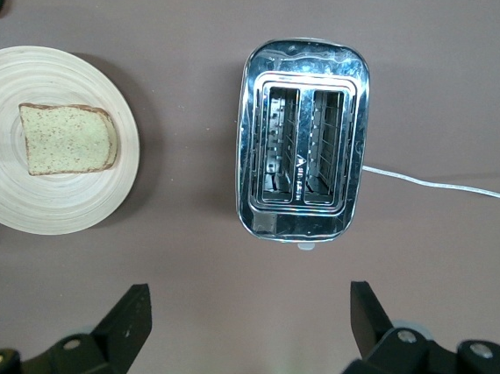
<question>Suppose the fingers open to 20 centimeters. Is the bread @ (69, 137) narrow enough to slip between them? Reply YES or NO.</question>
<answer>YES</answer>
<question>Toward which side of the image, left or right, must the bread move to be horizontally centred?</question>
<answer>right</answer>
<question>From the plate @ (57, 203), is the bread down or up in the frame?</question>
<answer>up</answer>
